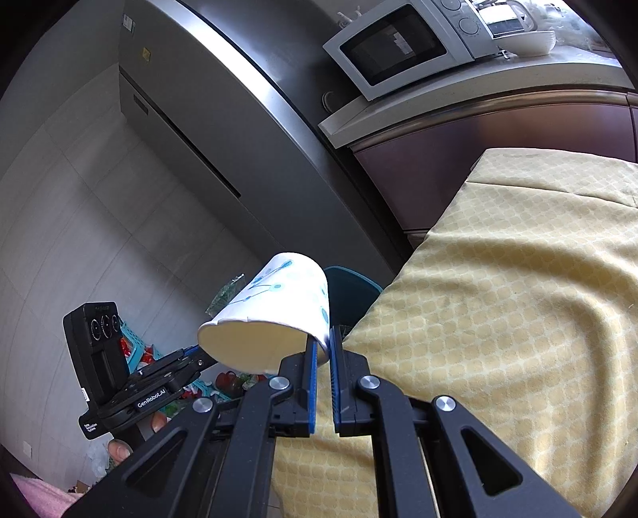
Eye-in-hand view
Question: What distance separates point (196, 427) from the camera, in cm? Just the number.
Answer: 5.6

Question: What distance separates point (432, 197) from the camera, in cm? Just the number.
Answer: 56.3

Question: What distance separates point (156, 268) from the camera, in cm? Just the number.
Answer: 114.7

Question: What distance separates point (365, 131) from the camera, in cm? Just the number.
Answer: 51.2

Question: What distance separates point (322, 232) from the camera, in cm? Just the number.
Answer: 83.9

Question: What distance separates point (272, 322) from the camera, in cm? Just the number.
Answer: 11.7

